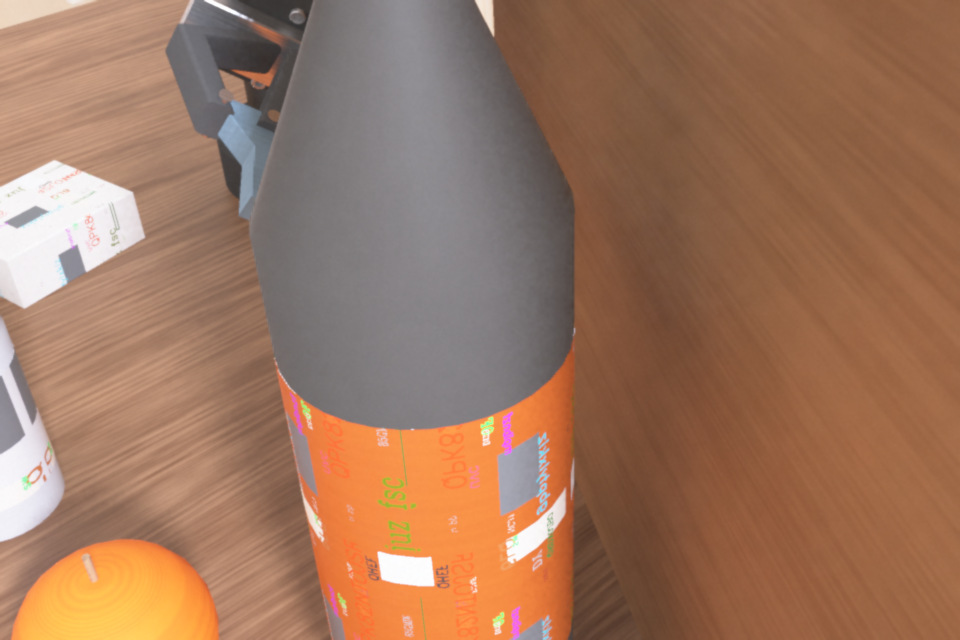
[request] What's the distance to the box at 60,229 from the camera position?
[reply] 56.0 cm
[request] If you stretched a string from the box at 60,229 straight to the spot at pixel 10,184, how long would it be?
[reply] 6.5 cm
[request] depth of the spot at pixel 431,561
[reply] 27.6 cm
[request] Does the spot at pixel 311,582 fall at a range of less than 90 cm from the camera?
[reply] yes
[request] Is the camera more than 10 cm away from the spot at pixel 843,370?
[reply] yes
[request] Ranking the spot at pixel 918,179 and the spot at pixel 309,388 by distance from the camera, which comes out farther?
[reply] the spot at pixel 309,388
[request] More than 30 cm between the camera and the spot at pixel 10,184?
[reply] yes
[request] How far are the spot at pixel 433,96 and the spot at pixel 843,370 from each other?
[reply] 9.5 cm
